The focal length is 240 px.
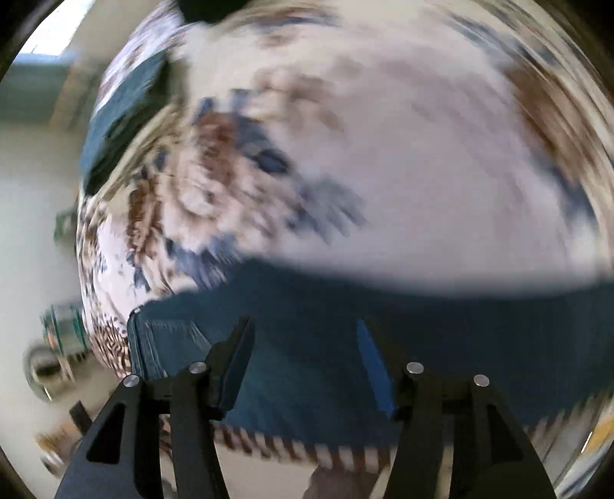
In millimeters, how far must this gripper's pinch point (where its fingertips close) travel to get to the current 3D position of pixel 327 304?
79

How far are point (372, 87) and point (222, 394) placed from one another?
0.262 metres

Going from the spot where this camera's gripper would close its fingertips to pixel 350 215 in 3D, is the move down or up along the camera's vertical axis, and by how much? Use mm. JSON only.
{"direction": "up", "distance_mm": 76}

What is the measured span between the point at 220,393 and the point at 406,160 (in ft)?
0.680

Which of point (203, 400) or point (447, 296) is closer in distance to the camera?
point (203, 400)

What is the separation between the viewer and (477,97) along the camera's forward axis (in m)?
0.136

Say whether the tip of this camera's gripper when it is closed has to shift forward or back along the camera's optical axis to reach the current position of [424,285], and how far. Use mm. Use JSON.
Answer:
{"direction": "forward", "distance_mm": 46}

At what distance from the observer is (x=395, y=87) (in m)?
0.170

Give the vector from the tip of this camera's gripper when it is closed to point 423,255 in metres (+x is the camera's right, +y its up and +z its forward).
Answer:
(0.095, 0.041, 0.048)

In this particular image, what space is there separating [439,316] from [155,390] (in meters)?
0.196

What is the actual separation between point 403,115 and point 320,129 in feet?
0.269

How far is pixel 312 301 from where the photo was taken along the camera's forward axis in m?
0.211

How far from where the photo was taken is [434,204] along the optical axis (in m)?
0.171

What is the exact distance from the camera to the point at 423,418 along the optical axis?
0.051 m

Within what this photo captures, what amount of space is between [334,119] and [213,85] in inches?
8.33

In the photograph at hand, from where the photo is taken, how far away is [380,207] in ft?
0.625

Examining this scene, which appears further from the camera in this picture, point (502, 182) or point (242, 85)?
point (242, 85)

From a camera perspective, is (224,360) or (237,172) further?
(237,172)

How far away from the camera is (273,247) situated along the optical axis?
0.227 metres

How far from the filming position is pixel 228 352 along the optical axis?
88 millimetres

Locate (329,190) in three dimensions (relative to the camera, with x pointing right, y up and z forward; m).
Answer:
(0.020, 0.063, 0.205)

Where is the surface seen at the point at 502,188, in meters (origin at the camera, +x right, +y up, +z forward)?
(0.165, 0.062, 0.141)

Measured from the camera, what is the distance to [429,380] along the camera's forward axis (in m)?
0.066

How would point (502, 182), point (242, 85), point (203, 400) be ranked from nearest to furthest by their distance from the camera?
1. point (203, 400)
2. point (502, 182)
3. point (242, 85)

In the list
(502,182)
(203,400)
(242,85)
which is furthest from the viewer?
(242,85)

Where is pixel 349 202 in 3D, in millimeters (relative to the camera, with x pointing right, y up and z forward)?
(37, 52, 200)
